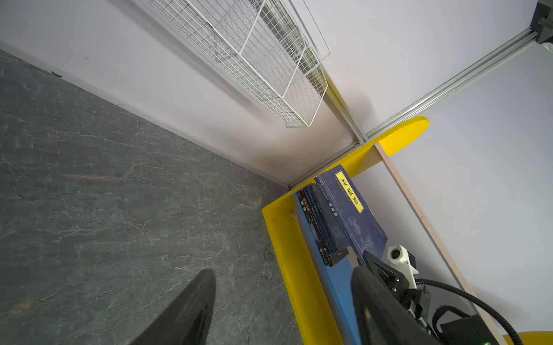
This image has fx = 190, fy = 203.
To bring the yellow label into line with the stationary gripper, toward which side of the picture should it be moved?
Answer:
left
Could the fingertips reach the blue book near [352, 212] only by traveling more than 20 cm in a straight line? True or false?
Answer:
true
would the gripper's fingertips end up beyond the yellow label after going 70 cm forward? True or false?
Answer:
true
